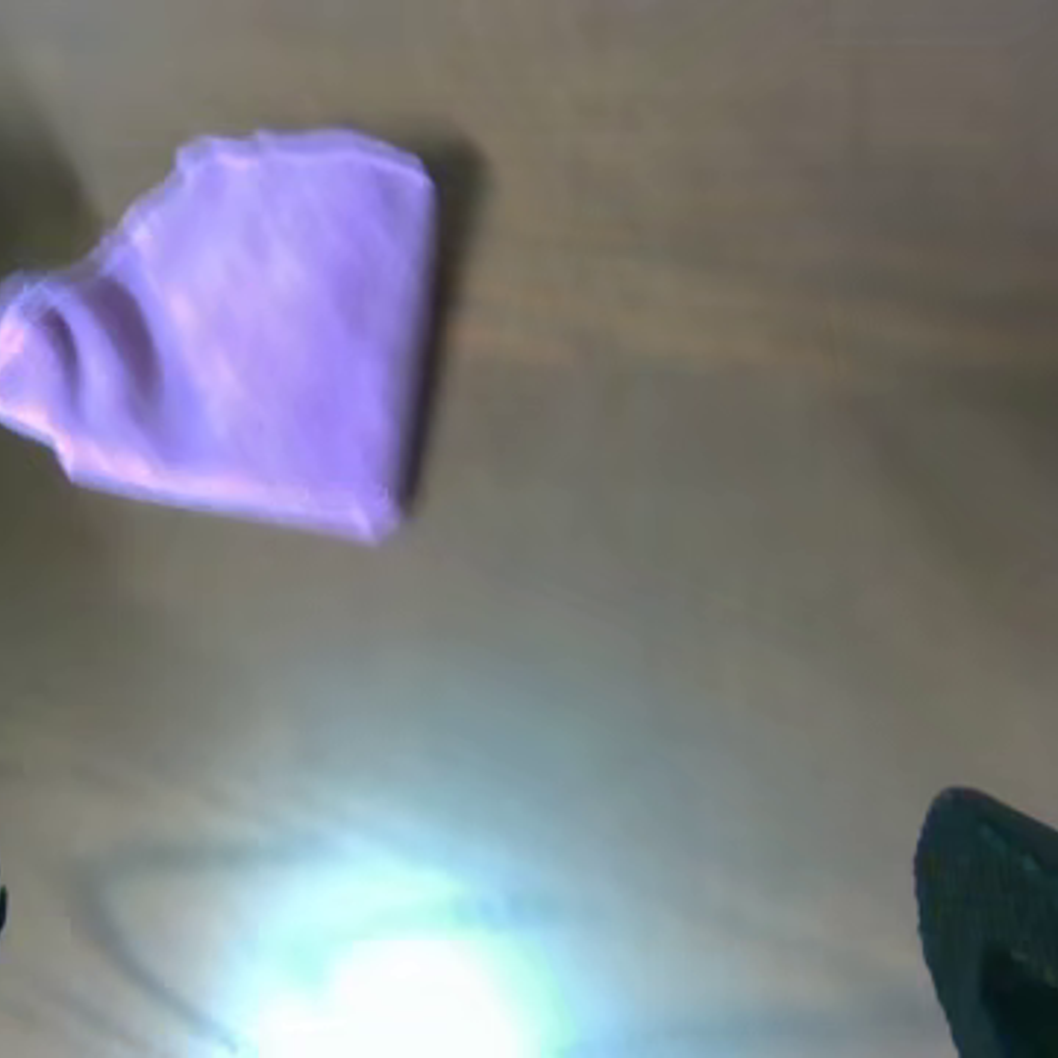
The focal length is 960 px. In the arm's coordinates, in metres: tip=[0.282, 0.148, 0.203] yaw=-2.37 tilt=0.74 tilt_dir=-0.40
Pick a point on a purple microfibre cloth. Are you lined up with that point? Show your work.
Purple microfibre cloth: pixel (201, 362)
Spot straight below the gripper: (676, 801)
Offset right in the image ≈ -0.156 m
Offset up in the image ≈ 0.151 m
Image right, in the arm's axes = (cos(yaw), sin(yaw)) = (cos(-2.37), sin(-2.37)) = (-0.717, -0.697)
Image up, in the arm's axes = (-sin(yaw), cos(yaw)) = (0.697, -0.717)
Move = offset right × image right + offset up × image up = -0.156 × (-0.717, -0.697) + 0.151 × (0.697, -0.717) = (0.217, 0.000) m
Goal = tip + move = (0.282, 0.148) + (0.217, 0.000) = (0.499, 0.148) m
Distance to move = √(0.217² + 0.000²) = 0.217 m
Lined up (within 0.02 m)? 0.217 ≥ 0.02, so no
